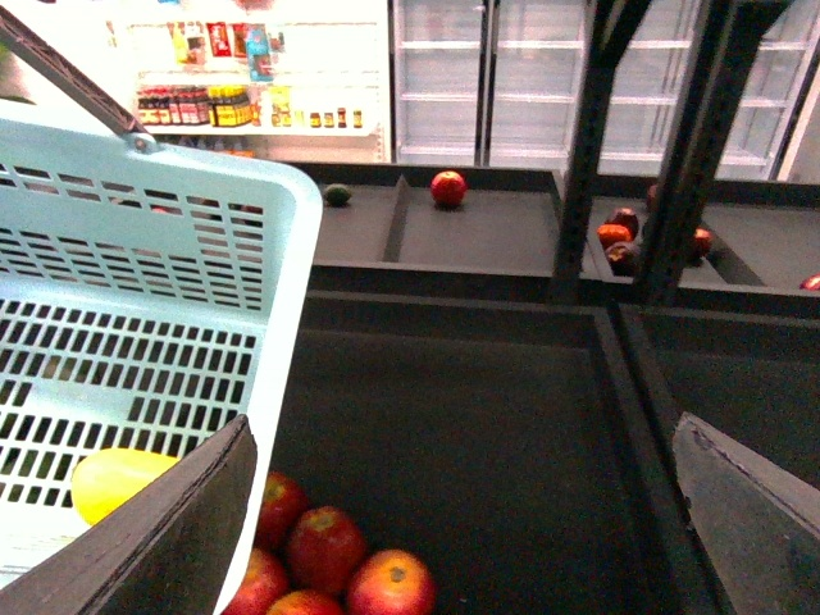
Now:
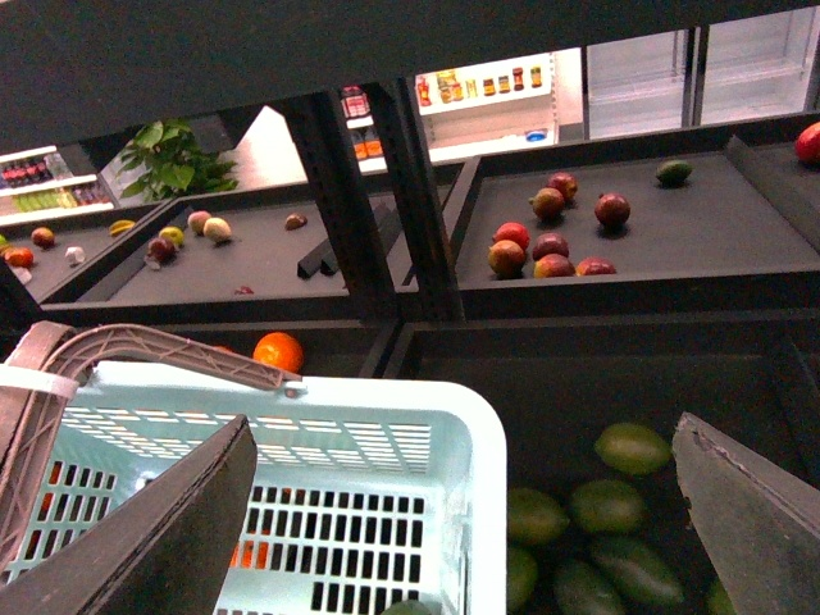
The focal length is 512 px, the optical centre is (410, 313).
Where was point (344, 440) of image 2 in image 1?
[185, 237]
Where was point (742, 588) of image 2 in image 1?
on the gripper
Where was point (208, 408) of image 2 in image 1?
[50, 163]
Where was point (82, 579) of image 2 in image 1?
on the gripper
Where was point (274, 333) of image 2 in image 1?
hidden
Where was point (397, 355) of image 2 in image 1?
hidden
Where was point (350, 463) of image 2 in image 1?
[191, 292]
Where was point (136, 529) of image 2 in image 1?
on the gripper
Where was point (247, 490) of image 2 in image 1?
on the gripper
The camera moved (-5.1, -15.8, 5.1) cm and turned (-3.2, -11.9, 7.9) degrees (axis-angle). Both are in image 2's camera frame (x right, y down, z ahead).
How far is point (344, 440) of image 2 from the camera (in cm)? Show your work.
In image 1: (185, 237)
Lens distortion: small
With the camera's turn undone = (185, 237) rotated by (3.2, 11.9, -7.9) degrees = (292, 236)
Parallax in y = 236 - 440 = -204 px
Pixels from centre = 236 - 313 = -77 px
Depth = (focal length * move down - pixels from centre * move ahead) / parallax = (512 * (-15.8) - (-77) * 5.1) / (-204) = (-8089.6 - (-392.7)) / (-204) = -7696.9 / (-204) = 37.7 cm
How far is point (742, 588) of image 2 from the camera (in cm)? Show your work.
In image 1: it moves with the camera, so can't triangulate
Depth by eye ~ 8.7 cm
